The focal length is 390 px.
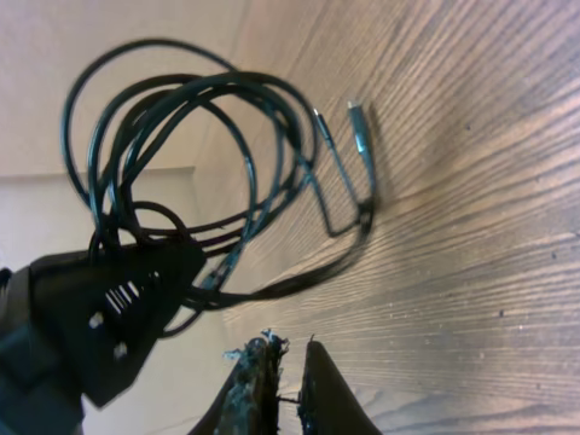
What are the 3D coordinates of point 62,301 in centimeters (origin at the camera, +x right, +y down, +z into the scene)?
(-9.6, 3.5, 16.6)

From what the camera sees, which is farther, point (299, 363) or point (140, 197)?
point (140, 197)

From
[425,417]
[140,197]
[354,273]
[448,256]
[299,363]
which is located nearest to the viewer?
[448,256]

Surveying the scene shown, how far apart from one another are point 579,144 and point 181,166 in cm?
93.6

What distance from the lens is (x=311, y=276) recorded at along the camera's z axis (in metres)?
0.50

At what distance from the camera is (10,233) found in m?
0.90

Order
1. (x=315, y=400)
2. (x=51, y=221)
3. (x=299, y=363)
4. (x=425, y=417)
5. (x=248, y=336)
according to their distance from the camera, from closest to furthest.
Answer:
1. (x=315, y=400)
2. (x=425, y=417)
3. (x=299, y=363)
4. (x=248, y=336)
5. (x=51, y=221)

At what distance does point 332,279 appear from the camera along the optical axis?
1.491 ft

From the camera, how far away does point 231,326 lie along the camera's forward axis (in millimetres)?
929

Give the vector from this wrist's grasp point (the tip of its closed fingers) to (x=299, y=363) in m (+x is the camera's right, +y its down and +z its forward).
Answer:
(0.013, 0.183, 0.491)

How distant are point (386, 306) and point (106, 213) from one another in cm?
26.8

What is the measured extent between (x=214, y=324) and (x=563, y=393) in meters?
0.85

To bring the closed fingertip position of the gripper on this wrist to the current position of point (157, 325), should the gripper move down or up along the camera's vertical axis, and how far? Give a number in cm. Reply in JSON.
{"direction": "down", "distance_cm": 2.1}

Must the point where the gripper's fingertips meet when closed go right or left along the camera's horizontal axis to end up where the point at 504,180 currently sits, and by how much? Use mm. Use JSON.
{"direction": "right", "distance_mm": 132}

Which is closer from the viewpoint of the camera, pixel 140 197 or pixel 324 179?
pixel 324 179

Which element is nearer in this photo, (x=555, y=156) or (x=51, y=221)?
(x=555, y=156)

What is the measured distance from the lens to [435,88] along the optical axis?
27.8 cm

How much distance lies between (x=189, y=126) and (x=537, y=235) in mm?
754

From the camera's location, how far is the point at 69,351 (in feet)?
0.55

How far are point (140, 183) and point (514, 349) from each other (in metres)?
0.98

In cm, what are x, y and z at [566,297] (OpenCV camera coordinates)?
(15.5, 4.5, 21.6)

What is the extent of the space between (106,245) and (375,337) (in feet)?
0.94

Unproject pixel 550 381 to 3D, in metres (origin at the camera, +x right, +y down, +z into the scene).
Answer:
(0.157, 0.098, 0.232)

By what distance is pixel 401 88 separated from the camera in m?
0.31

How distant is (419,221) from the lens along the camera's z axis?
31.3cm

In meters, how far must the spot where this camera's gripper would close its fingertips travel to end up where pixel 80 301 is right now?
0.12

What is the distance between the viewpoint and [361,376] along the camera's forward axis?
42.7cm
